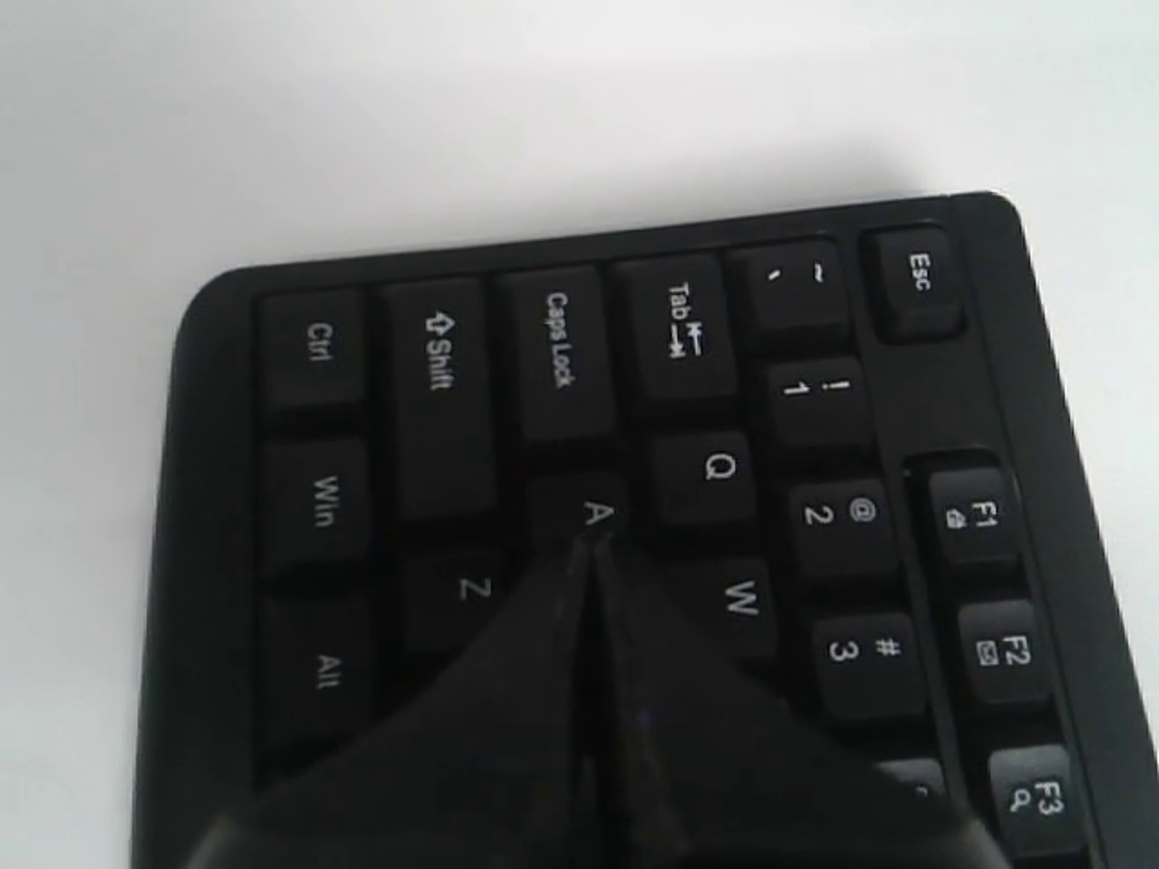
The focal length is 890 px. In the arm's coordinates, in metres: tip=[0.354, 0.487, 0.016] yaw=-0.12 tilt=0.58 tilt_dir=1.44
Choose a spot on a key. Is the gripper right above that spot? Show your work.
Key: at (598, 513)
Spot straight below the gripper: (583, 639)
Offset right in the picture ≈ 0.001 m
Offset up in the picture ≈ 0.019 m
Picture right, in the arm's axes = (cos(yaw), sin(yaw)) = (cos(-0.12), sin(-0.12)) = (0.993, -0.120)
Picture up, in the arm's axes = (-sin(yaw), cos(yaw)) = (0.120, 0.993)
Move = offset right · picture right + offset up · picture up = 0.001 · (0.993, -0.120) + 0.019 · (0.120, 0.993) = (0.003, 0.019) m
New position = tip + move = (0.354, 0.487) + (0.003, 0.019) = (0.357, 0.506) m
Length of the move = √(0.003² + 0.019²) = 0.019 m
Lined up (within 0.02 m)? 0.019 < 0.02, so yes
